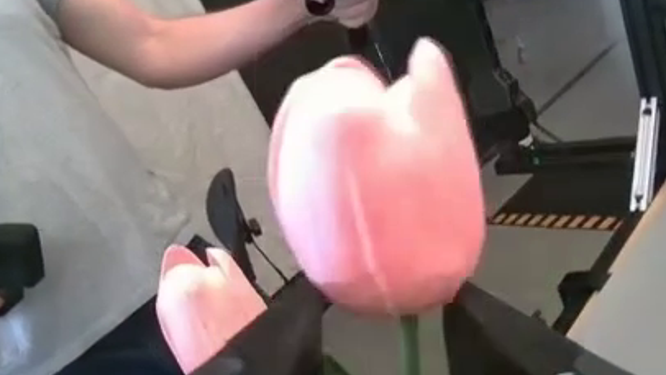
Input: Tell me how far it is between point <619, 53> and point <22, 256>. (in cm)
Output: 405.4 cm
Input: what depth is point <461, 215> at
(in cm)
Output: 9.7 cm
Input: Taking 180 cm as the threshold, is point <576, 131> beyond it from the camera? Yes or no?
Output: Yes
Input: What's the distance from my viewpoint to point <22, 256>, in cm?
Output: 43.6 cm
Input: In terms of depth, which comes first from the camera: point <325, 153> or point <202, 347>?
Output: Point <325, 153>
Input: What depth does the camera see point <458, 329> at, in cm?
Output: 9.3 cm
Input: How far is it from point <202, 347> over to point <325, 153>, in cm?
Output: 9.2 cm
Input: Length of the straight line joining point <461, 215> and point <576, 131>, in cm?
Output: 310.1 cm
